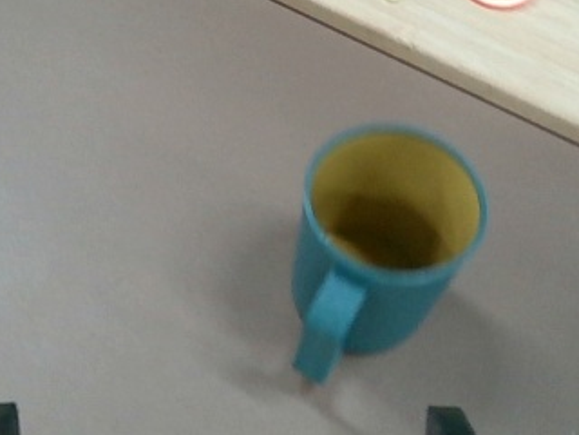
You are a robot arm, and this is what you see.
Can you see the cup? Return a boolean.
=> True
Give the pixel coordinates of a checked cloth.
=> I'd need a view that shows the checked cloth, and this one doesn't.
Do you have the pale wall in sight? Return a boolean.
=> False
